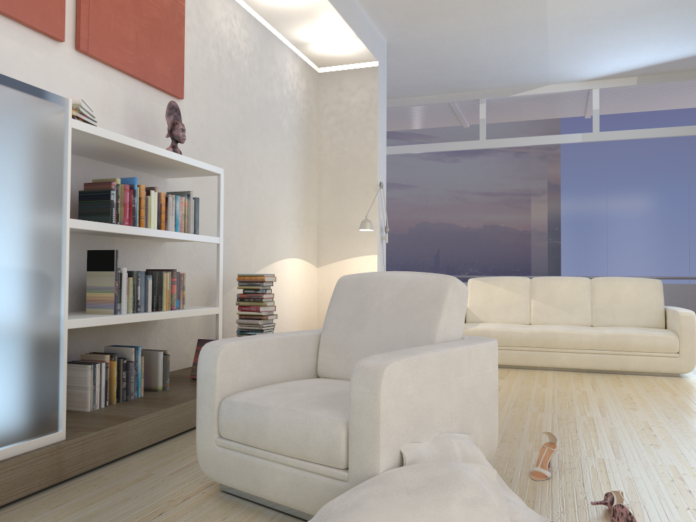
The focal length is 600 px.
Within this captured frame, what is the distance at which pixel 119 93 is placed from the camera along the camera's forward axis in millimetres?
3754

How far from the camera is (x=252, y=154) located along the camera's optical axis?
212 inches

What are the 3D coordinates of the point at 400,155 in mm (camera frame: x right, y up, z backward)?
(1209, 2410, -13834)

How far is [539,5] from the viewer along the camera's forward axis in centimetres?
607

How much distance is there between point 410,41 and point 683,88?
13.8 ft

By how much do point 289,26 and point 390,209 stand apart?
8.16 m

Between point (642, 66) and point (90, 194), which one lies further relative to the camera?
point (642, 66)

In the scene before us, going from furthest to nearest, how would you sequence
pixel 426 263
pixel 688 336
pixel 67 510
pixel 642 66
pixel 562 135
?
pixel 426 263, pixel 562 135, pixel 642 66, pixel 688 336, pixel 67 510

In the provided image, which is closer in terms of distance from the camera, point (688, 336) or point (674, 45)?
point (688, 336)

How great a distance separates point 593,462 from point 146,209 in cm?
264

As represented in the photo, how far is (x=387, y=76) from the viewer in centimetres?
822

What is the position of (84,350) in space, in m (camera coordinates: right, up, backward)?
(-1.52, -0.51, -3.47)

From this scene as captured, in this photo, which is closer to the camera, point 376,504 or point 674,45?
point 376,504

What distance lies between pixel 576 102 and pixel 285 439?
8446 millimetres

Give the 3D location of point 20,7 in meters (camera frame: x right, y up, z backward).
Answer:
(-1.64, 1.27, -3.02)

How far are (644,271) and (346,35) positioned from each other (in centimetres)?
511

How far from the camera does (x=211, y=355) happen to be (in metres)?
2.36

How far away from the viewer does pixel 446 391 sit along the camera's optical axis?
2137 millimetres

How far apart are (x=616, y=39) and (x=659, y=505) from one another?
6.12 meters

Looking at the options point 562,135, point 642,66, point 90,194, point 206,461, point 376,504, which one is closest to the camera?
point 376,504

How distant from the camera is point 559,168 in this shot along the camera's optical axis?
27.8ft

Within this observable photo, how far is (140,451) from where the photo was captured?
9.37 feet

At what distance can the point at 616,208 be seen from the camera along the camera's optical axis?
8.23 meters
